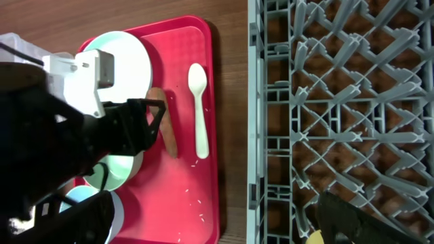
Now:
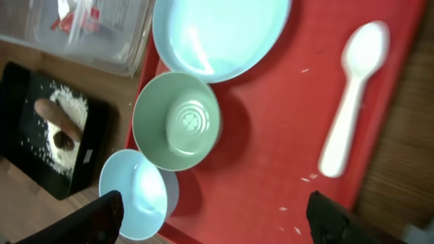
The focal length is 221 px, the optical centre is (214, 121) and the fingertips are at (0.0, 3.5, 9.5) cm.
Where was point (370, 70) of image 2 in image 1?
[203, 90]
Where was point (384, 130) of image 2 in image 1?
[222, 120]
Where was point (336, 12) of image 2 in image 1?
[177, 62]
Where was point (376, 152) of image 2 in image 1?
[221, 134]
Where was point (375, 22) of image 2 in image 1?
[194, 63]
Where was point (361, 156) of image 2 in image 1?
[212, 139]
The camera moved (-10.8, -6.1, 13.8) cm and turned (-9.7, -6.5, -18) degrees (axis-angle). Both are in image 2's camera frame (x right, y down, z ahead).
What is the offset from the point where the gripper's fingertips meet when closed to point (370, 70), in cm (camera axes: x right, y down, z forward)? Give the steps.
In image 1: (203, 90)
Lens distortion: small
Without the rotation = (203, 90) rotated by (9.7, 6.5, 18) degrees = (244, 53)
Shift in x = 244 - 370 = -126 px
Pixels from centre = 244 - 214 = 30 px
Depth = (focal length * move right - pixels from centre * move ahead) / shift = (221 * (-10.8) - 30 * 13.8) / (-126) = (-2386.8 - 414) / (-126) = -2800.8 / (-126) = 22.2 cm
Right of the camera ~ 15.9 cm
Down from the camera ~ -5.2 cm
From the fingertips = (right, down, depth) - fingertips = (15.9, -5.2, 22.2) - (0.0, 3.5, 9.5) = (15.9, -8.7, 12.7) cm
Is that point where the fingertips would close? no
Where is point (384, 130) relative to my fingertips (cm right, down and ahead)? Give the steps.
In image 1: (222, 120)
Lens distortion: small
Without the rotation = (222, 120) rotated by (9.7, 6.5, 18) degrees = (253, 89)
Shift in x = 253 - 384 = -131 px
Pixels from centre = 253 - 214 = 39 px
Depth = (focal length * move right - pixels from centre * move ahead) / shift = (221 * (-10.8) - 39 * 13.8) / (-131) = (-2386.8 - 538.2) / (-131) = -2925 / (-131) = 22.3 cm
Right of the camera ~ 17.4 cm
Down from the camera ~ 0.9 cm
From the fingertips = (right, down, depth) - fingertips = (17.4, 0.9, 22.3) - (0.0, 3.5, 9.5) = (17.4, -2.6, 12.8) cm
Is that point where the fingertips would close? no
